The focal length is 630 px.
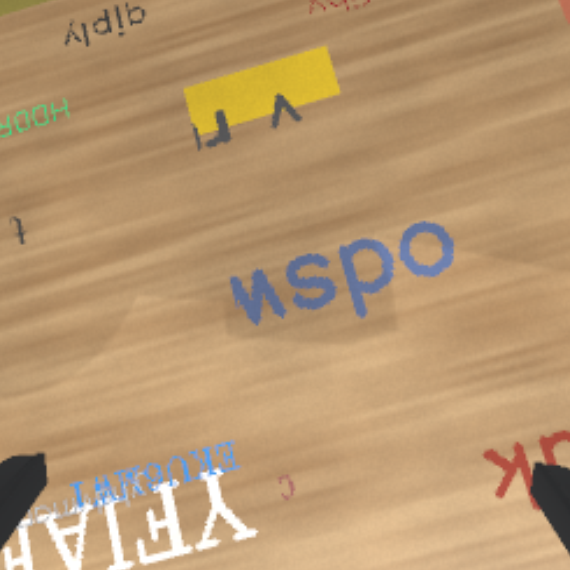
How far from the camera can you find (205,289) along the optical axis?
0.509 ft

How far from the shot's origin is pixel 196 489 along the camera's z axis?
14.5 centimetres

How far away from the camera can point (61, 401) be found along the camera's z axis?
15.4 cm

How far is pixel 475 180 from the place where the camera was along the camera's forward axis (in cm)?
15.2

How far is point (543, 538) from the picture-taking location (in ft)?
0.439

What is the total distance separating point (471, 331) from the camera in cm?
14.5

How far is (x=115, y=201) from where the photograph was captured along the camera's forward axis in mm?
163

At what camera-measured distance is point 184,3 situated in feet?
0.565
